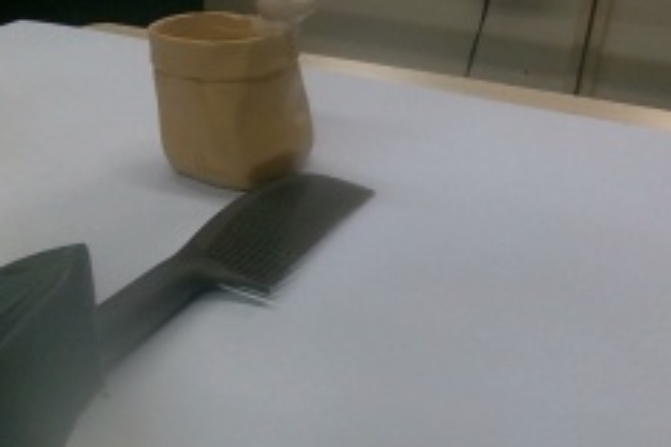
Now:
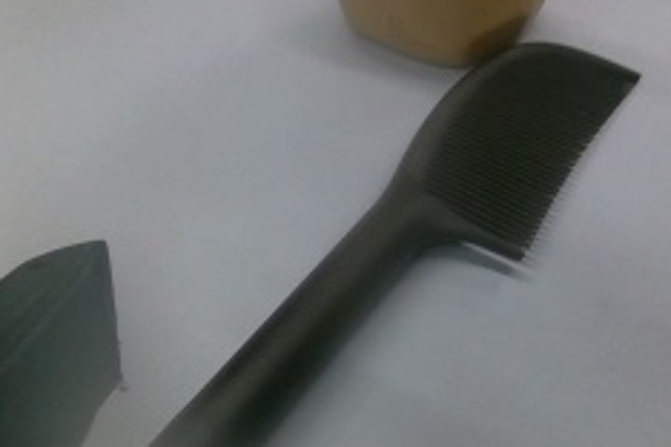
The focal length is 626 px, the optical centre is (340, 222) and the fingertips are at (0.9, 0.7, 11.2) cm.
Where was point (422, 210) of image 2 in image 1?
[201, 266]
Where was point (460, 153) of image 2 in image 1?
[234, 233]
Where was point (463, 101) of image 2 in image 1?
[243, 206]
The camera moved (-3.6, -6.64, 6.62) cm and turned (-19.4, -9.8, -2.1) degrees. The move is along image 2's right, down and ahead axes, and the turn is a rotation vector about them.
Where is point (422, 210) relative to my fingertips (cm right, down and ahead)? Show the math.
In image 1: (201, 266)
Lens distortion: small
With the camera's turn undone = (201, 266) rotated by (19.4, 9.8, 2.1) degrees = (311, 48)
Disparity in y = 48 − 210 = -162 px
Pixels from centre = 48 − 222 = -174 px
Depth = (focal length × move down − pixels from centre × move ahead) ÷ disparity = (626 × (-6.64) − (-174) × 6.62) ÷ (-162) = (-4156.64 − (-1151.88)) ÷ (-162) = -3004.76 ÷ (-162) = 18.5 cm
Right of the camera = (x − centre x) × depth ÷ focal length = (422 − 340) × 18.5 ÷ 626 = 2.4 cm
Down from the camera = (y − centre y) × depth ÷ focal length = (210 − 222) × 18.5 ÷ 626 = -0.4 cm
Offset = (right, down, depth) − fingertips = (2.4, -0.4, 18.5) − (0.9, 0.7, 11.2) = (1.5, -1.1, 7.3) cm
Would closing now pinch that exact spot? no
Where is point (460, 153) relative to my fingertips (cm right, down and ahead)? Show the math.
In image 1: (234, 233)
Lens distortion: small
With the camera's turn undone = (234, 233) rotated by (19.4, 9.8, 2.1) degrees = (344, 13)
Disparity in y = 13 − 153 = -140 px
Pixels from centre = 13 − 222 = -209 px
Depth = (focal length × move down − pixels from centre × move ahead) ÷ disparity = (626 × (-6.64) − (-209) × 6.62) ÷ (-140) = (-4156.64 − (-1383.58)) ÷ (-140) = -2773.06 ÷ (-140) = 19.8 cm
Right of the camera = (x − centre x) × depth ÷ focal length = (460 − 340) × 19.8 ÷ 626 = 3.8 cm
Down from the camera = (y − centre y) × depth ÷ focal length = (153 − 222) × 19.8 ÷ 626 = -2.2 cm
Offset = (right, down, depth) − fingertips = (3.8, -2.2, 19.8) − (0.9, 0.7, 11.2) = (2.9, -2.9, 8.6) cm
Would closing now pinch that exact spot? no
